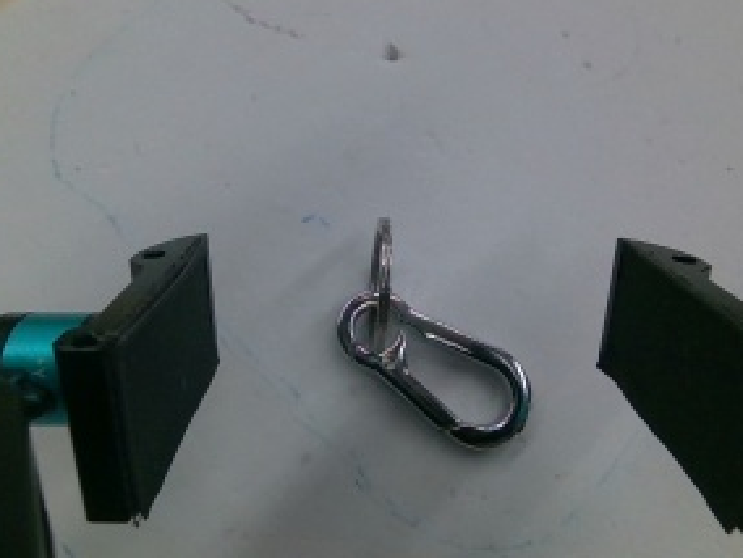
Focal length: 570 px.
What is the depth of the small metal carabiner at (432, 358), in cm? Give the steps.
Actual size: about 4.7 cm
Opposite edges: (369, 288), (506, 439)
Apparent size = sqrt((506 - 369)^2 + (439 - 288)^2) = 204 px
Distance = focal length * actual size / apparent size = 570 * 4.7 / 204 = 13.1 cm
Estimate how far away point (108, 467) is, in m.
0.071
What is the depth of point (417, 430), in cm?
13.3
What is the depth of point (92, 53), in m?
0.167
